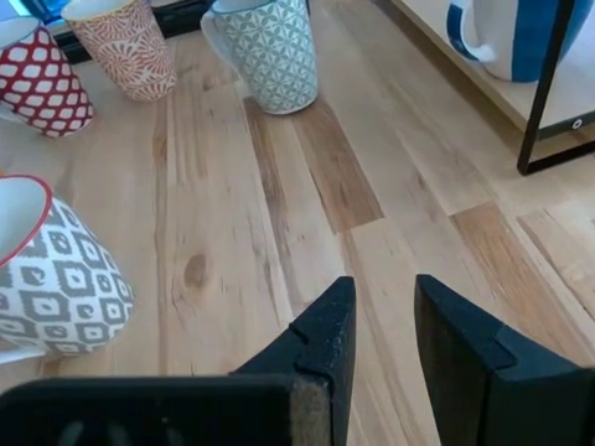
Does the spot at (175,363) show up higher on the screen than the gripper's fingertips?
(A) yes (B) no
(B) no
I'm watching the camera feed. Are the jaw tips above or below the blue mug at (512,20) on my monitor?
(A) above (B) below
(B) below
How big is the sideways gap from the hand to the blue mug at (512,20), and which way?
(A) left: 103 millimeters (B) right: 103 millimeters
(B) right: 103 millimeters
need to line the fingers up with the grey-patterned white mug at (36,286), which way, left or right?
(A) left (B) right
(A) left
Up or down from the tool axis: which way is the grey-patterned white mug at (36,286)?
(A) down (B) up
(A) down
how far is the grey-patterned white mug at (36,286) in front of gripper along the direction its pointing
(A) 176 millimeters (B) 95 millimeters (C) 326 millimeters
(B) 95 millimeters
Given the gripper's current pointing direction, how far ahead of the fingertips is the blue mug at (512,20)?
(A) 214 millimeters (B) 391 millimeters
(A) 214 millimeters
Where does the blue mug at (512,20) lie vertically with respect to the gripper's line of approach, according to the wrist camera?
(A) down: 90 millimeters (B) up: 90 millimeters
(B) up: 90 millimeters
